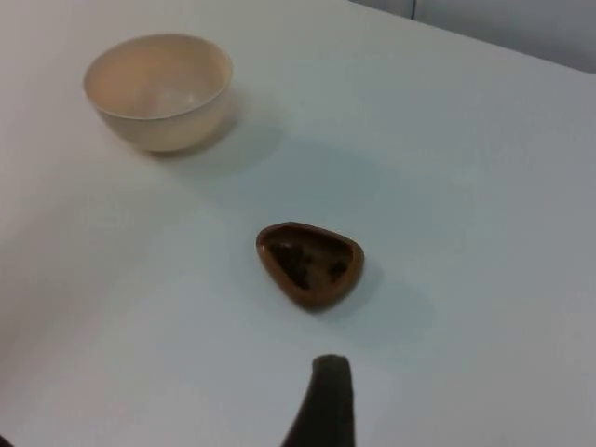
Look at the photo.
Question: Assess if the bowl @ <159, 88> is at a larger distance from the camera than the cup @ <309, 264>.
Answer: Yes

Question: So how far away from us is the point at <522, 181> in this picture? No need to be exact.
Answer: 55 centimeters, roughly.

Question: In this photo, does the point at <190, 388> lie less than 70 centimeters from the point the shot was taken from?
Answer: Yes

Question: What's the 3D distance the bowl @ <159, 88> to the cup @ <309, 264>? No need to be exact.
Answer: About 29 centimeters, straight-line.

